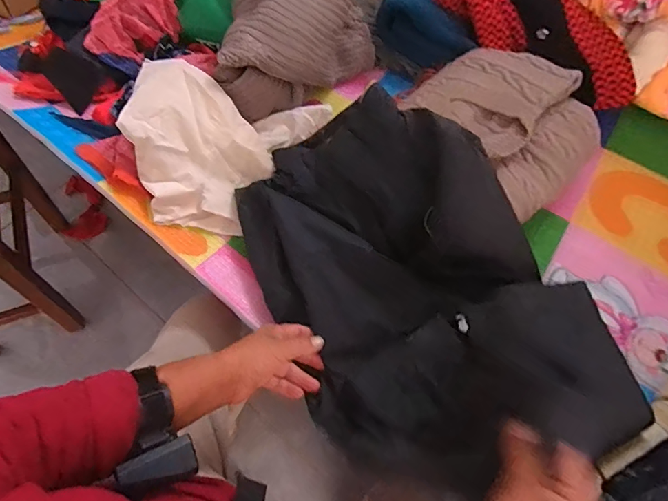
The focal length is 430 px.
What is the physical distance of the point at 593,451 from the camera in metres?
0.538

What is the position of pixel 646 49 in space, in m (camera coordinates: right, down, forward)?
(0.540, -0.358, 0.815)

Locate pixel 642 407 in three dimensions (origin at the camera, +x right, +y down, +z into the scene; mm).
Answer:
(340, 172, 562)

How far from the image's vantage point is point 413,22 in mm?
794

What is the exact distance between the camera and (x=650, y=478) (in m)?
0.511

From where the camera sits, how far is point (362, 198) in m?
0.630

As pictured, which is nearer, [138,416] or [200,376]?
[138,416]

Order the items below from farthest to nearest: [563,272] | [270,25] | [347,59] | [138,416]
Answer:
[347,59] → [563,272] → [270,25] → [138,416]

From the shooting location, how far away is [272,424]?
1.079 m

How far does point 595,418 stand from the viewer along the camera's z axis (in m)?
0.541

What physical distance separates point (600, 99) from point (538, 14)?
0.188 m

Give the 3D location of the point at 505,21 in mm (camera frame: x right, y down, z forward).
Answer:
(308, -422, 809)

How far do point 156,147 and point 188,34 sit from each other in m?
0.326

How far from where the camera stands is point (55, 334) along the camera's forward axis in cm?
117.1

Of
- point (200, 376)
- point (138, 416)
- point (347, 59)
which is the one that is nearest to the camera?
point (138, 416)

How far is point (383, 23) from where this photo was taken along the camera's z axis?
817 millimetres

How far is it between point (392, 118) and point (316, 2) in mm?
258

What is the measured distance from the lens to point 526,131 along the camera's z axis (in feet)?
2.222

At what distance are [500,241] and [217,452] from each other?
1.441 feet

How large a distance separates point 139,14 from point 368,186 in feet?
1.786

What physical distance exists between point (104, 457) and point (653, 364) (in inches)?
27.25
